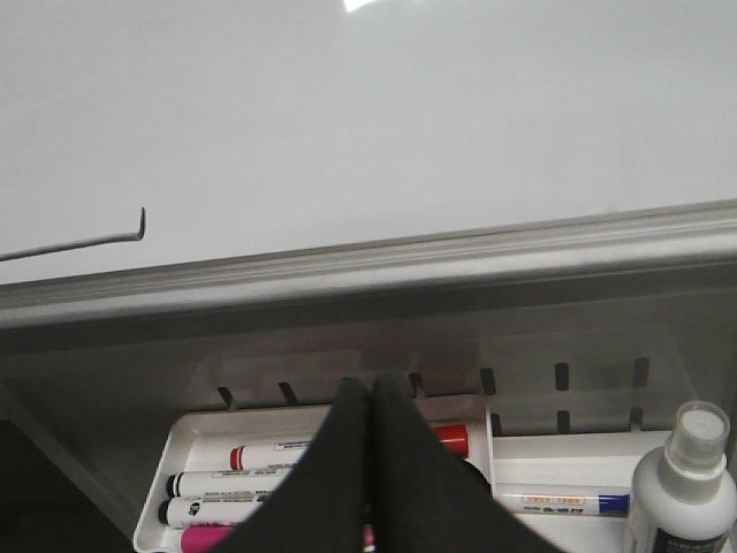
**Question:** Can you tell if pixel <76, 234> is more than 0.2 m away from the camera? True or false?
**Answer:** True

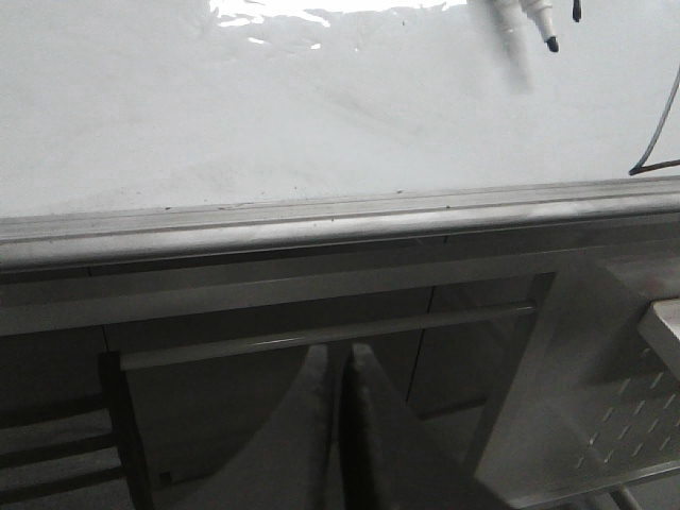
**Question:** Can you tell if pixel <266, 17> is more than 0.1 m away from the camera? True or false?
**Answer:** True

